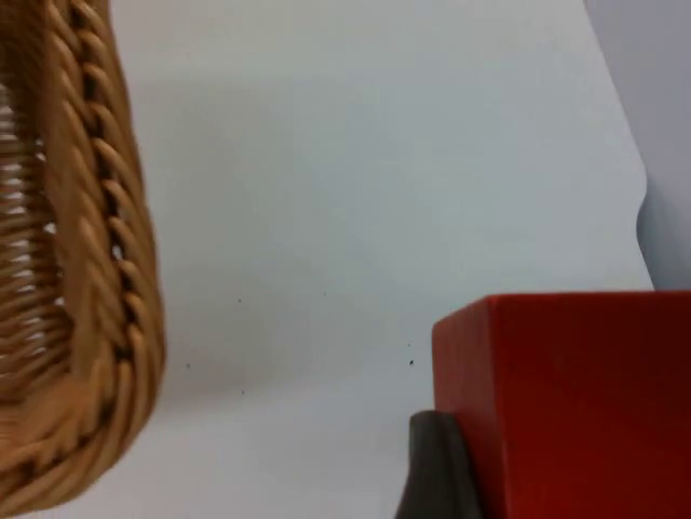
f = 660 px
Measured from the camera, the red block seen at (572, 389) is 8.8 cm away.
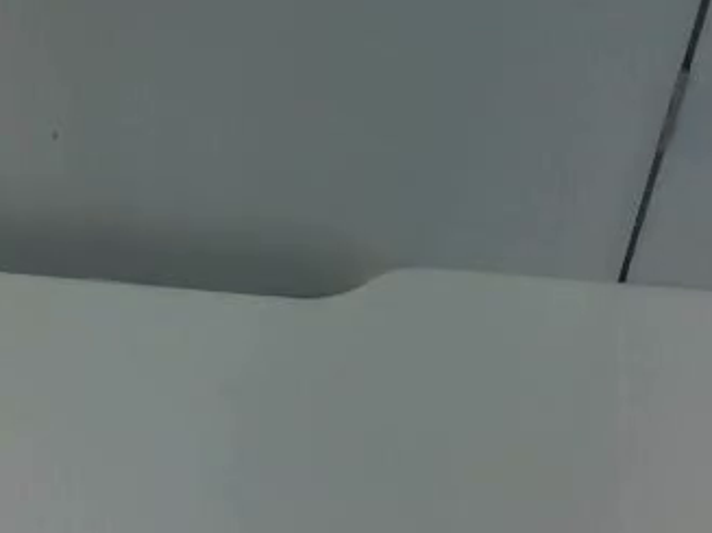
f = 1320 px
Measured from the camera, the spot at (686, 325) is 69.7 cm away.
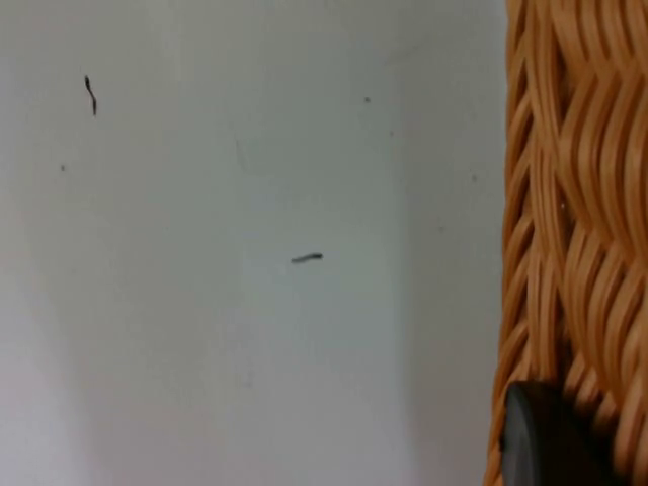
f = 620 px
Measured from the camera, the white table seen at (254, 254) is 25.4 cm away.
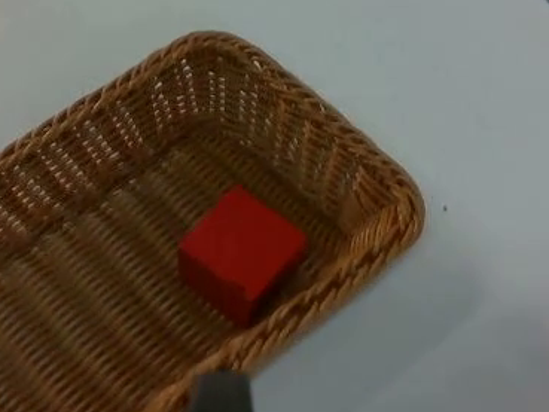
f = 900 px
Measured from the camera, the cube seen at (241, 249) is 47.5 cm away.
